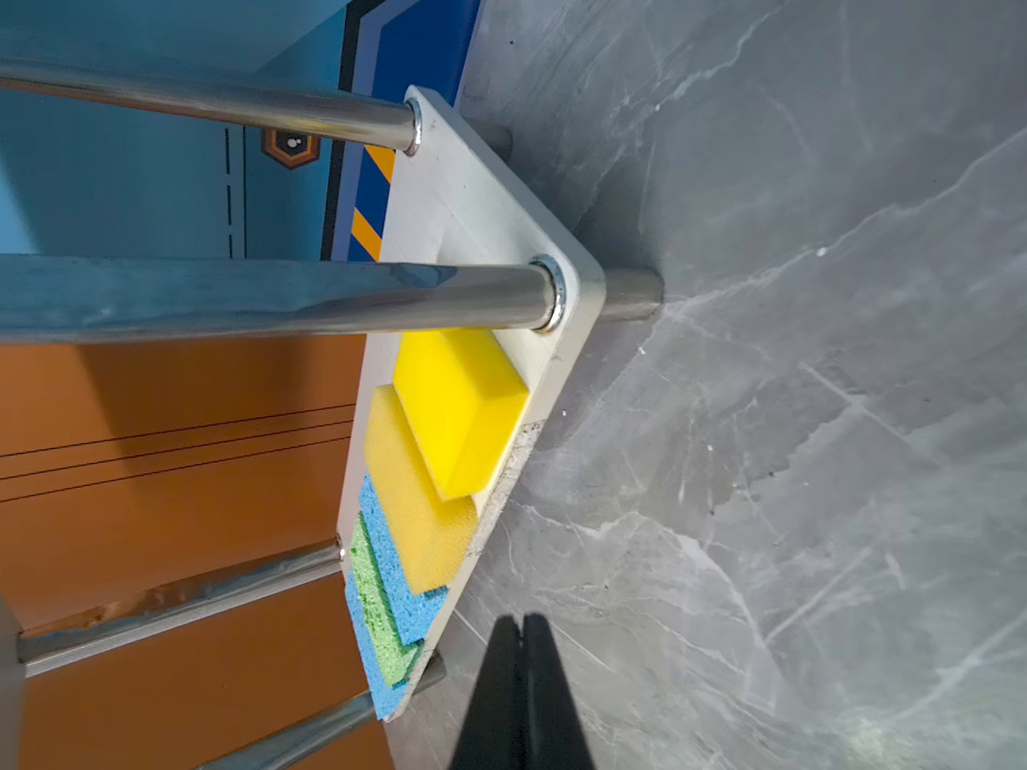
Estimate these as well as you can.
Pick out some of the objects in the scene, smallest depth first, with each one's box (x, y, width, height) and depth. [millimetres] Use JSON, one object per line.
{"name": "yellow sponge", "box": [394, 330, 134, 170], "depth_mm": 214}
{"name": "yellow sponge", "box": [364, 385, 113, 209], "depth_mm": 263}
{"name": "blue sponge", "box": [359, 475, 88, 171], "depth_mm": 326}
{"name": "green sponge", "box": [350, 513, 71, 172], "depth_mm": 360}
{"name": "blue sponge", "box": [345, 572, 63, 148], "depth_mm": 412}

